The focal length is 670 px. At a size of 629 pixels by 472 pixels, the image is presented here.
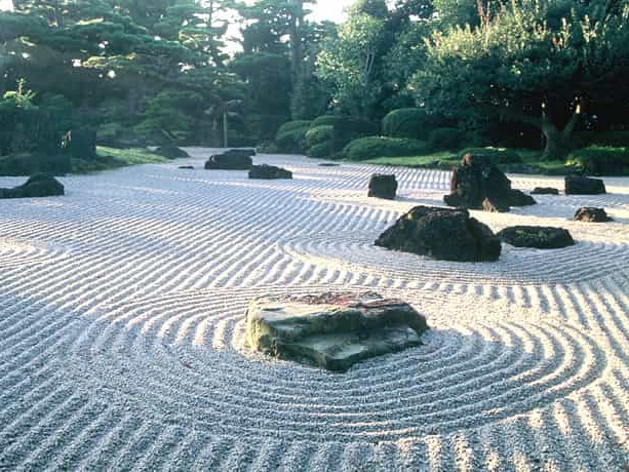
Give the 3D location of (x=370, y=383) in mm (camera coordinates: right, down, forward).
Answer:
(305, 795, 3607)

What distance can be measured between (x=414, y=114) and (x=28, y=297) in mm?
23983

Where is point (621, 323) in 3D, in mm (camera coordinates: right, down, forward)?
(2234, 639, 4848)

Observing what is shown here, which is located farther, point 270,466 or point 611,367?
point 611,367

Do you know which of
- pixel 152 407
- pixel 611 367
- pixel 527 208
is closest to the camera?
pixel 152 407

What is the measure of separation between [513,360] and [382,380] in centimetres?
87

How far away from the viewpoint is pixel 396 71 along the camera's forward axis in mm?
30344

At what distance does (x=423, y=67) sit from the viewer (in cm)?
2739

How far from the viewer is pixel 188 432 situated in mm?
3034

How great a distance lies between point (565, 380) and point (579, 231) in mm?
5982

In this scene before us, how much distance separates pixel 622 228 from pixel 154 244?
6.40 metres

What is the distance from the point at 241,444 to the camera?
293 cm

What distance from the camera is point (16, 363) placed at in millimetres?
3845

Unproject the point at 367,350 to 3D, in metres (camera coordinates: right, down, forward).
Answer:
(0.31, 0.67, 3.94)

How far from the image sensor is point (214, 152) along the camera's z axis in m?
30.6

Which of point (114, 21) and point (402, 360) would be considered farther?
point (114, 21)

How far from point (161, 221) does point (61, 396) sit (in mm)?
6531

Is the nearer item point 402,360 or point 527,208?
point 402,360

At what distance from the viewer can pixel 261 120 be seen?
123 feet

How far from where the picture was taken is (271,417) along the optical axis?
3.22m

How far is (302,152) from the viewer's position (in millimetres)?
30678

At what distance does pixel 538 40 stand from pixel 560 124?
4569 millimetres

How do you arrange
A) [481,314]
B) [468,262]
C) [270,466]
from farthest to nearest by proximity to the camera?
1. [468,262]
2. [481,314]
3. [270,466]
